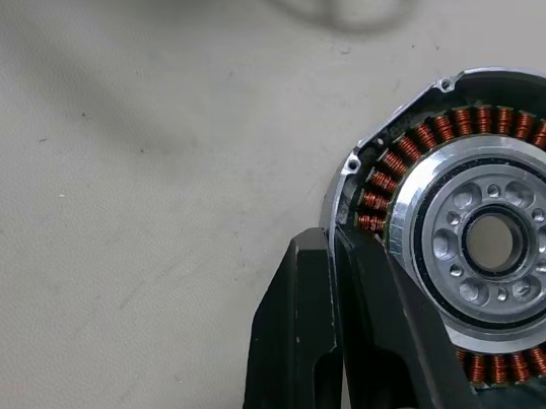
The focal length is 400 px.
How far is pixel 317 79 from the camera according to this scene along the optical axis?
140 mm

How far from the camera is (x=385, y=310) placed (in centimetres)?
6.6

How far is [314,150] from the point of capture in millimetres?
137

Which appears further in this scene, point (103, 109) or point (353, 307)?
point (103, 109)

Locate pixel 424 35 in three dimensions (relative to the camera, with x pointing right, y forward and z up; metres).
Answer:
(0.057, 0.148, 0.064)

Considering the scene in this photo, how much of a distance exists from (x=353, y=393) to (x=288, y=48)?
11.2cm

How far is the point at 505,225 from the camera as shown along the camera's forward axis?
0.360ft

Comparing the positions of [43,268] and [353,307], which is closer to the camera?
[353,307]

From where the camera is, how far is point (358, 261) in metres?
0.076

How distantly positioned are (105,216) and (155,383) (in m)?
0.052

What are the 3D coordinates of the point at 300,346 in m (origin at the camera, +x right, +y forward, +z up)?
(0.004, 0.061, -0.022)

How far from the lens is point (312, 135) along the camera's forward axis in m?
0.138

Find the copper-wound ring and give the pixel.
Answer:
[485,243]

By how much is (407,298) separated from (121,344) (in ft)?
0.289

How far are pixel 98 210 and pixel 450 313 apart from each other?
0.341 ft

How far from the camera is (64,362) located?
0.377 feet

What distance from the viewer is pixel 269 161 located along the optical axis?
0.447ft
